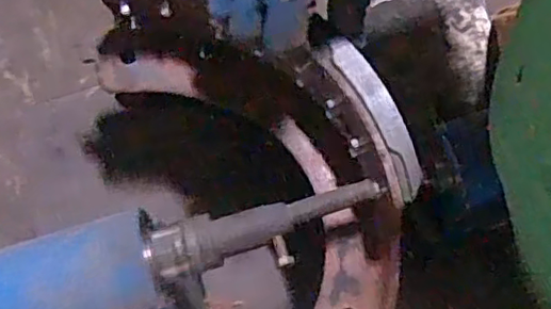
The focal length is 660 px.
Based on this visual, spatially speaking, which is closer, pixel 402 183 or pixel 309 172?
pixel 402 183

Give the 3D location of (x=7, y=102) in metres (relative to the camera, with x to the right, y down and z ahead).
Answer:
(-0.572, -0.111, 1.422)

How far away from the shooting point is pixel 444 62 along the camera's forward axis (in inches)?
25.78

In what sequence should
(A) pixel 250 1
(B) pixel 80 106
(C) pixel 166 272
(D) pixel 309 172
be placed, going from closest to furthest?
(A) pixel 250 1 < (C) pixel 166 272 < (D) pixel 309 172 < (B) pixel 80 106

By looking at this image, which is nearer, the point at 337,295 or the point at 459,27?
the point at 337,295

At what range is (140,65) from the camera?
53.9 cm

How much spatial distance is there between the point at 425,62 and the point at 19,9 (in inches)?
42.83

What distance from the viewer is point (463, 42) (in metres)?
0.657

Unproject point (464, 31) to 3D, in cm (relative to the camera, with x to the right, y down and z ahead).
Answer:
(19.0, -12.4, 65.8)

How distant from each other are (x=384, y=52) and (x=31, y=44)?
102.6cm

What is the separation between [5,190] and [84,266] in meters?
1.045

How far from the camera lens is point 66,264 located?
442 millimetres

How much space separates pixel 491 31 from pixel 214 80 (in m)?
0.302

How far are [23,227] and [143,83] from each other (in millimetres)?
965

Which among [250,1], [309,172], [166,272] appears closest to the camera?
[250,1]

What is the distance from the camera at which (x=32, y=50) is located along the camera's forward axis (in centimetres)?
144.5

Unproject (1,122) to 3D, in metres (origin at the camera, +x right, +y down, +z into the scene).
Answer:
(-0.581, -0.069, 1.411)

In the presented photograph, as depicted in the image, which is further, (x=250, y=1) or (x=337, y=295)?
(x=337, y=295)

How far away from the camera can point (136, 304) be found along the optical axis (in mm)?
445

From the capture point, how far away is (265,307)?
0.613 metres

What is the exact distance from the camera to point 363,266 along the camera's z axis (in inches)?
19.62

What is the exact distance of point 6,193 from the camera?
1392 mm

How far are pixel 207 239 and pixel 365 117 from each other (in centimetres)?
13.6
